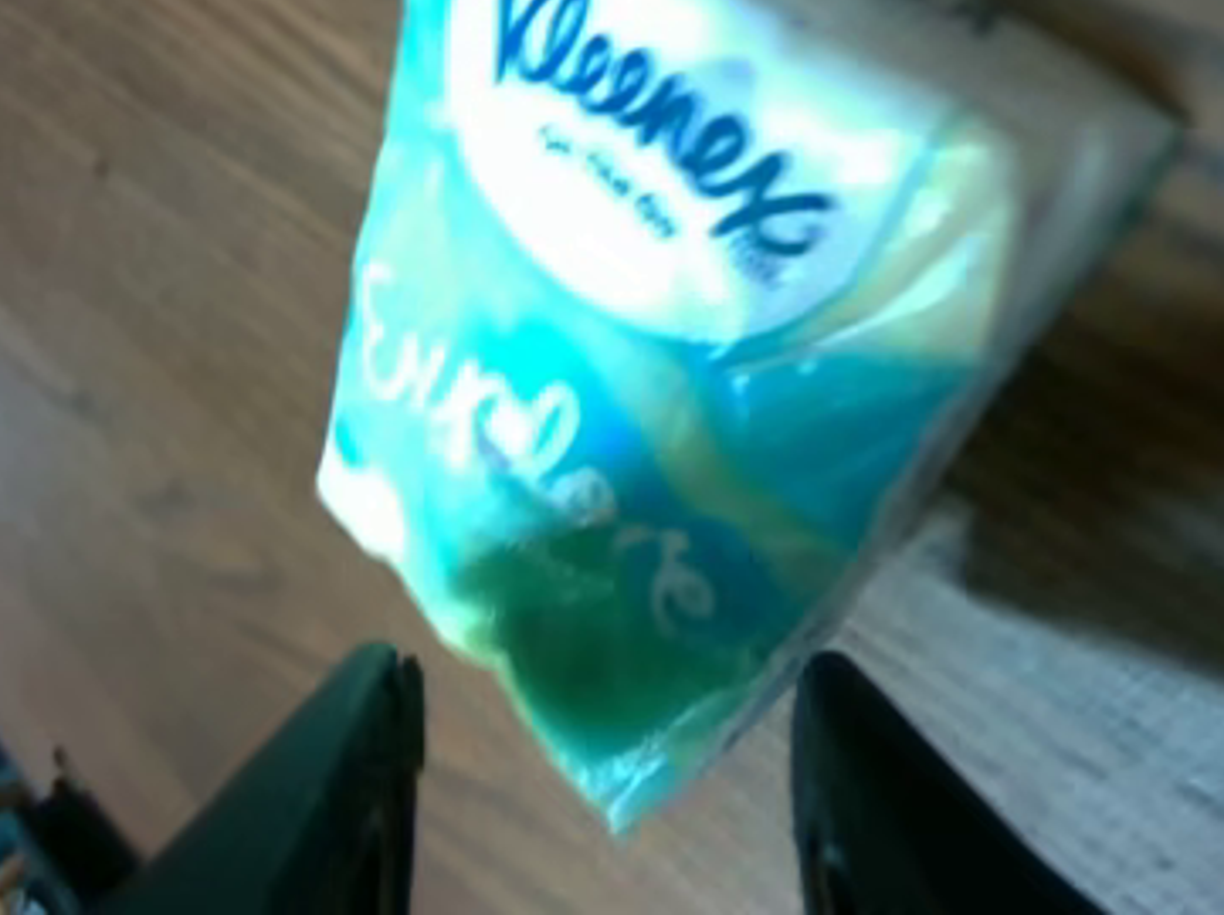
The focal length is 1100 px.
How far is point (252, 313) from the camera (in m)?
0.18
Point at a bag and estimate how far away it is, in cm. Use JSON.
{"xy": [757, 188], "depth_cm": 6.8}
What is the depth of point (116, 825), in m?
0.35
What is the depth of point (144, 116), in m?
0.18
